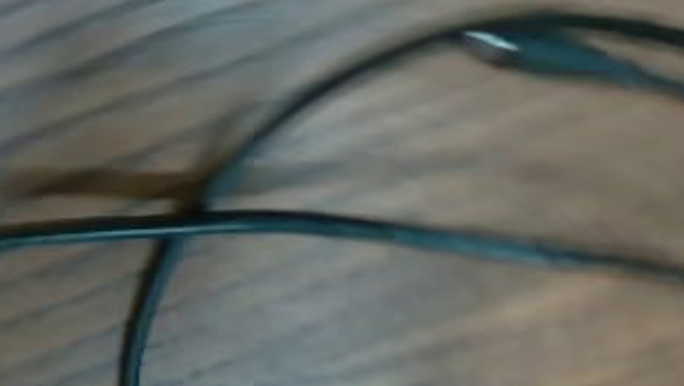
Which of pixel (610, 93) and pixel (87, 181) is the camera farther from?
pixel (610, 93)
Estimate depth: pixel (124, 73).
around 0.149 m
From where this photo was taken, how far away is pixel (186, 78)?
around 0.152 m
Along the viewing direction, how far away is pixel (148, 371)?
around 0.157 m
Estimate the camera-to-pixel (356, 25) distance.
around 0.158 m
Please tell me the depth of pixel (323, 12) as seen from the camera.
around 0.156 m
